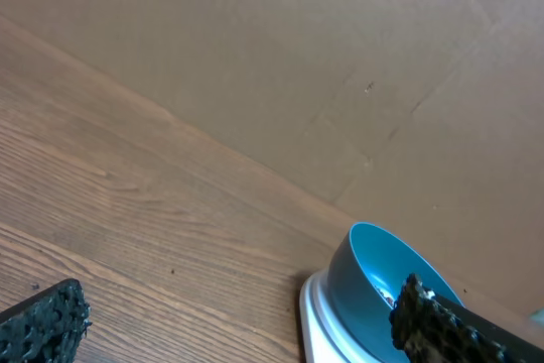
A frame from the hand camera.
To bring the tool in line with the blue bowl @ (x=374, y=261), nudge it right.
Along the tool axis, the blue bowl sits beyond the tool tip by 265 millimetres.
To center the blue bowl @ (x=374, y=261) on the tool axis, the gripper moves 166 millimetres right and 207 millimetres down.
